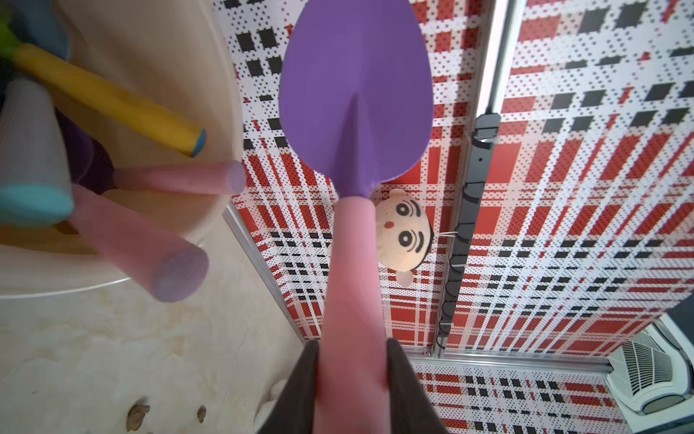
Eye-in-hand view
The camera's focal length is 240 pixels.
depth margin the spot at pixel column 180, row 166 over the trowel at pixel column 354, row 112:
6.7 cm
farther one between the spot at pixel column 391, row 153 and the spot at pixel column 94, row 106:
the spot at pixel column 94, row 106
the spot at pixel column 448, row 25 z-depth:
28.4 cm
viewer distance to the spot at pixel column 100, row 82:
16.1 cm
